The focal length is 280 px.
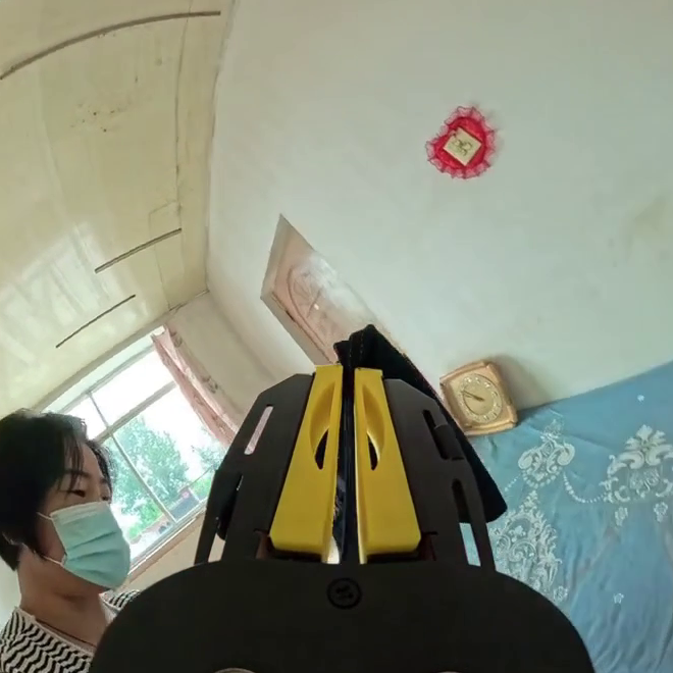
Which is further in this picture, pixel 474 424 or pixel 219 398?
pixel 219 398

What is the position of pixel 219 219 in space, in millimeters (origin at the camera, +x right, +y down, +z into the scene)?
(-991, -1013, 2245)

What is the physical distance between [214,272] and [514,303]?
8.846ft

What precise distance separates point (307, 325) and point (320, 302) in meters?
0.323

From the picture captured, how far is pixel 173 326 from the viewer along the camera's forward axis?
2.910m

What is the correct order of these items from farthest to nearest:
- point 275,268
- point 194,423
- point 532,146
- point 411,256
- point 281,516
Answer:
1. point 194,423
2. point 275,268
3. point 411,256
4. point 532,146
5. point 281,516

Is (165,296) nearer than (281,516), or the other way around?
(281,516)

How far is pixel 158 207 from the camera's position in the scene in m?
1.891

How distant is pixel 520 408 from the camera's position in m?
1.080

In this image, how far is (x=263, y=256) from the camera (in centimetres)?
202.8

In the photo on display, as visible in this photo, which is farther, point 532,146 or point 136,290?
point 136,290

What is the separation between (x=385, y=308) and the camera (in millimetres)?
1441

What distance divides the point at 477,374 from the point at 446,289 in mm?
393

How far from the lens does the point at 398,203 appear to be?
1109mm

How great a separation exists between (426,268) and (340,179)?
23.26 inches

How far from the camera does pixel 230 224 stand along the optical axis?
214.5 cm

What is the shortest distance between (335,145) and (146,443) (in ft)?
10.635

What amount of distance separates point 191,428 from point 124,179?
8.146ft

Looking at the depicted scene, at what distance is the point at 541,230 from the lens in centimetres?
74.8

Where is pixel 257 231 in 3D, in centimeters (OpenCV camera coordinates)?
(-55.8, -74.8, 193.3)

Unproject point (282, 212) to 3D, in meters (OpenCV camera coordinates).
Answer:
(-0.327, -0.760, 1.660)

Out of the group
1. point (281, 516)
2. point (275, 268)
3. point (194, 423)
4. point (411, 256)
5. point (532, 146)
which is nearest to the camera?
point (281, 516)

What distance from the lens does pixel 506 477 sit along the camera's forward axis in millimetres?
819
